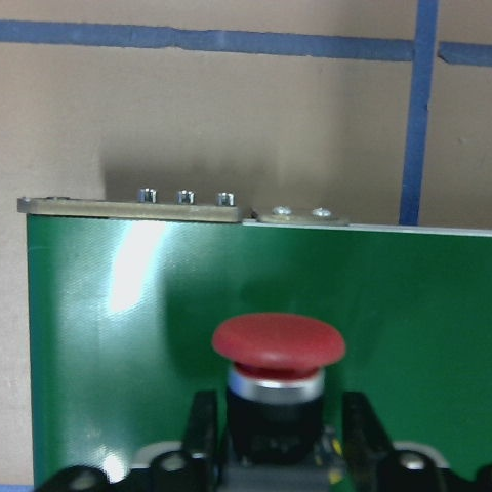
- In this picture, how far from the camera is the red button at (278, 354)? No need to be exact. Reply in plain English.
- Seen from the camera, the red button at (278, 354) lies at a depth of 14 cm.
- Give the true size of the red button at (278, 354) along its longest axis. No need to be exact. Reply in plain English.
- At full length, the red button at (278, 354) measures close to 4 cm.
